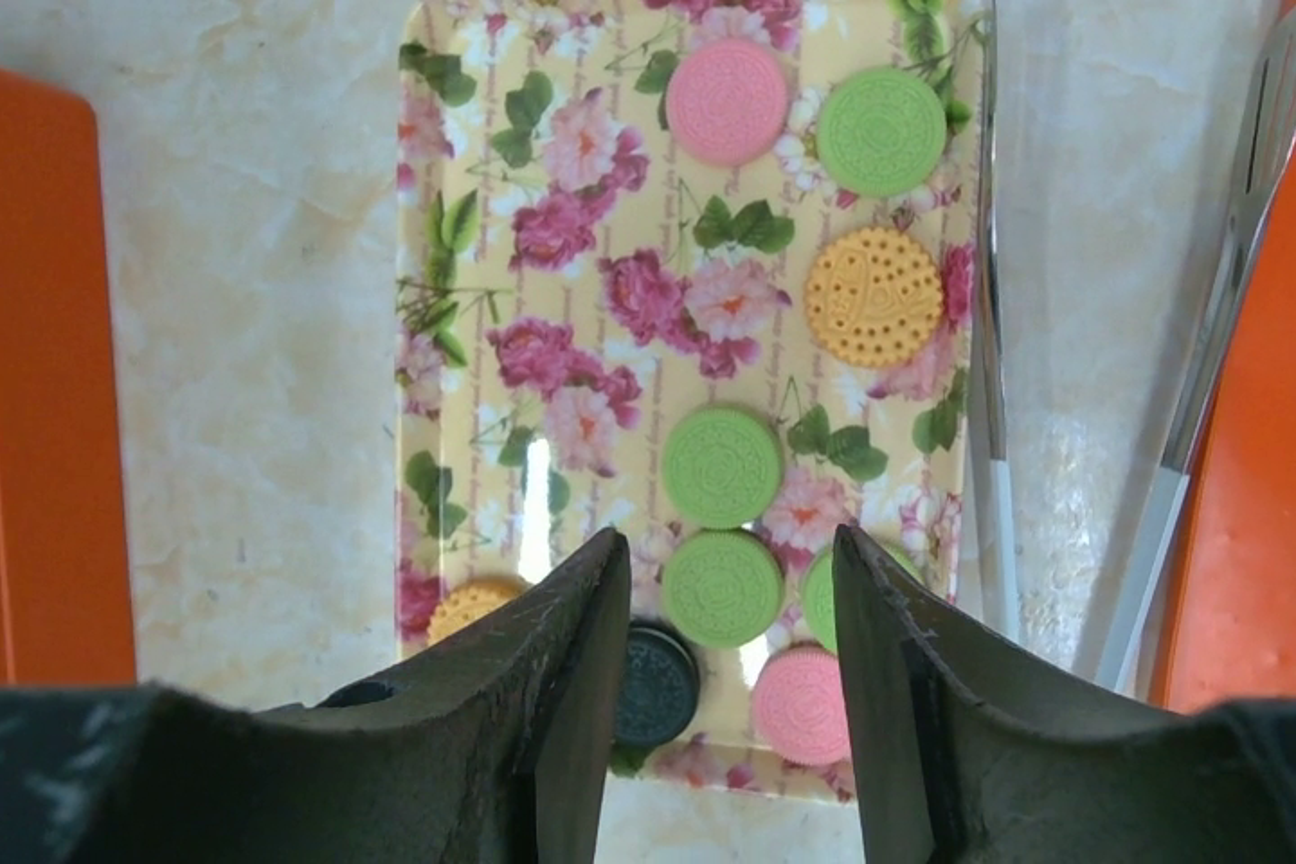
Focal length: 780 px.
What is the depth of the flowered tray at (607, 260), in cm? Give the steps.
Actual size ~ 21.5 cm
Edge pixels: (400, 388), (963, 401)
Size in the image = sqrt((963 - 400)**2 + (401 - 388)**2) = 563 px
Depth = focal length * actual size / size in the image = 780 * 21.5 / 563 = 29.8 cm
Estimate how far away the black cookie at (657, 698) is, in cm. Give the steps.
Actual size ~ 4.4 cm
Edge pixels: (651, 745), (668, 631)
Size in the image = sqrt((668 - 651)**2 + (745 - 631)**2) = 115 px
Depth = focal length * actual size / size in the image = 780 * 4.4 / 115 = 29.8 cm
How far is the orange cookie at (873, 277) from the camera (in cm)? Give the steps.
Actual size ~ 4.8 cm
Edge pixels: (873, 227), (873, 368)
Size in the image = 368 - 227 = 141 px
Depth = focal length * actual size / size in the image = 780 * 4.8 / 141 = 26.6 cm
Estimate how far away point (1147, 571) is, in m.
0.268
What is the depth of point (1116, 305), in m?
0.269
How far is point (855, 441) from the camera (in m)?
0.286
